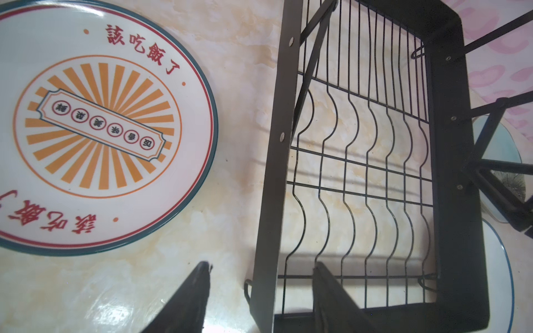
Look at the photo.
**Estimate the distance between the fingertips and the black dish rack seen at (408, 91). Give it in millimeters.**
~390 mm

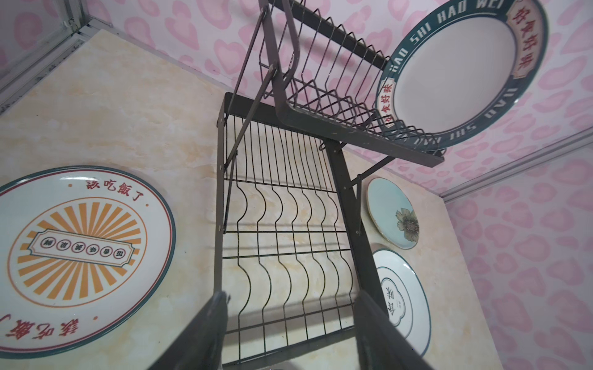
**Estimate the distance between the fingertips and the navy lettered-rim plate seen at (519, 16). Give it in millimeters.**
~367 mm

